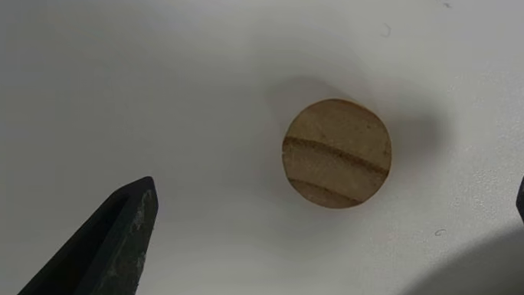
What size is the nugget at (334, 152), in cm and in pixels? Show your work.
Actual span ~ 3.4 cm
Opposite edges: (287, 129), (386, 179)
Span in pixels = sqrt((386 - 287)**2 + (179 - 129)**2) = 111 px
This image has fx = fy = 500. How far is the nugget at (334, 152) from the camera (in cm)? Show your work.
Distance from the camera = focal length * actual span / span in pixels = 500 * 3.4 / 111 = 15.3 cm
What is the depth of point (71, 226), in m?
0.18
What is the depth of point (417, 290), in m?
0.17
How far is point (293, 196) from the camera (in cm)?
17.3
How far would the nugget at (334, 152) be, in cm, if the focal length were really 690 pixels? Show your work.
Distance from the camera = focal length * actual span / span in pixels = 690 * 3.4 / 111 = 21.1 cm
